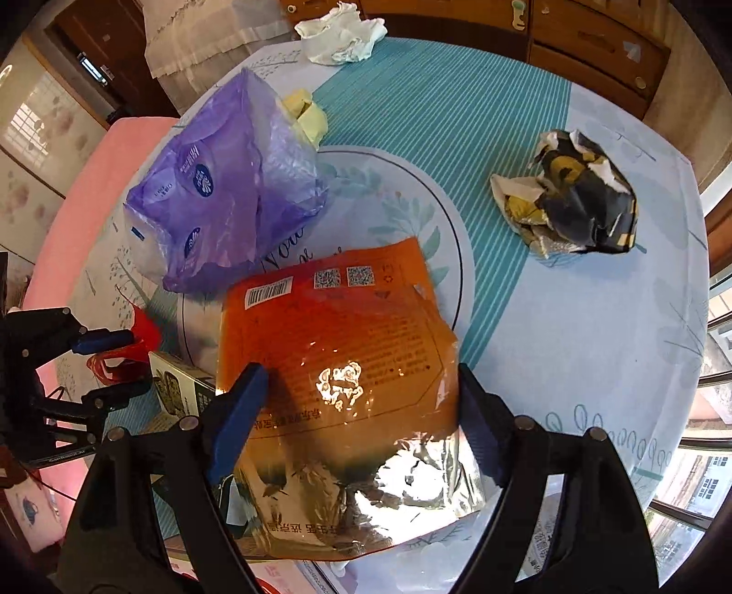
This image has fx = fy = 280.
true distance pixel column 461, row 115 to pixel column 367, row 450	8.9 in
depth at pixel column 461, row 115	7.0 in
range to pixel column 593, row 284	4.7 in
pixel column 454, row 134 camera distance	6.8 in
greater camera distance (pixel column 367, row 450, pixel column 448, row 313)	Pixel column 448, row 313
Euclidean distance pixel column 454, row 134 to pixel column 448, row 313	5.1 in
